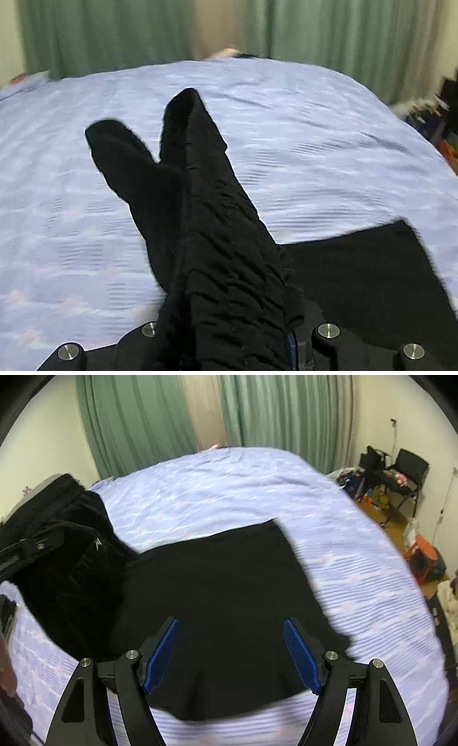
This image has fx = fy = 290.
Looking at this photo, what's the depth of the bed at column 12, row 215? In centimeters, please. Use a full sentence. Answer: The distance between the lens and the bed at column 12, row 215 is 37.3 cm.
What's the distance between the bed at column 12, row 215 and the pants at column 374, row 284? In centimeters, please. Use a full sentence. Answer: As the crow flies, the bed at column 12, row 215 to the pants at column 374, row 284 is 53.9 cm.
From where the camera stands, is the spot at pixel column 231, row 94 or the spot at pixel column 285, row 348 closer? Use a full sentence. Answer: Looking at the spot at pixel column 231, row 94 and the spot at pixel column 285, row 348, what sits nearer the lens is the spot at pixel column 285, row 348.
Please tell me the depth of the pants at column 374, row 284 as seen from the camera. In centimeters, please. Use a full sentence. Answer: The photo places the pants at column 374, row 284 at a depth of 28.2 cm.
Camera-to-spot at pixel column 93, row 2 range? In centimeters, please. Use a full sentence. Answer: Measured from the camera, the spot at pixel column 93, row 2 is 156.9 cm away.
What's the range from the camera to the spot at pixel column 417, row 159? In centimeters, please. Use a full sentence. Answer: The scene depth at the spot at pixel column 417, row 159 is 54.7 cm.
